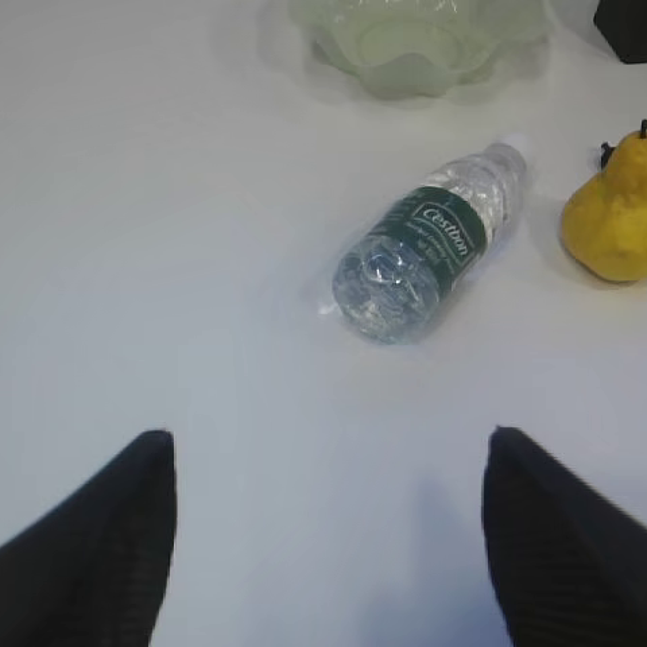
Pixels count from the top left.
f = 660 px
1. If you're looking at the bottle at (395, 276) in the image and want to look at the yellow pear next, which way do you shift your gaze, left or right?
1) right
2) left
1
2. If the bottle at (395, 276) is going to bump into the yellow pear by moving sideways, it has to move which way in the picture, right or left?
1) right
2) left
1
